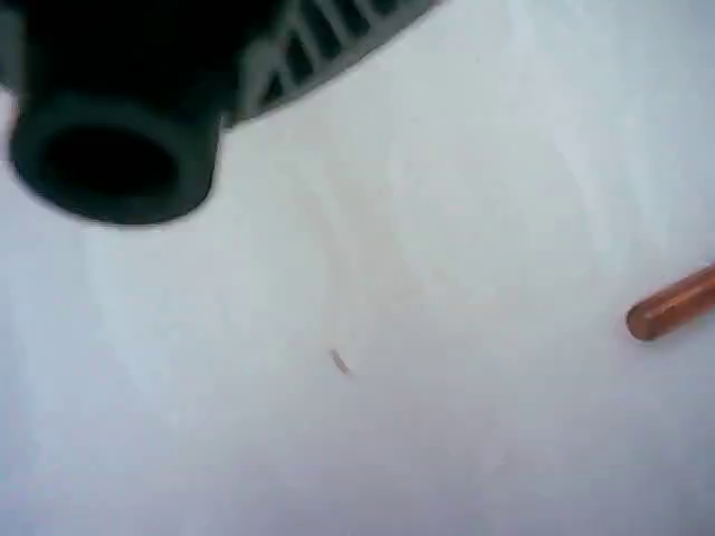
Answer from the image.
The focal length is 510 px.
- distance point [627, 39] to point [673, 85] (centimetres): 2.6
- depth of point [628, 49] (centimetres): 19.9
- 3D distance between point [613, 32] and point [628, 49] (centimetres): 0.9
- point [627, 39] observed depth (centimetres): 19.8
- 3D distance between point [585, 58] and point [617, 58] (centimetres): 1.2
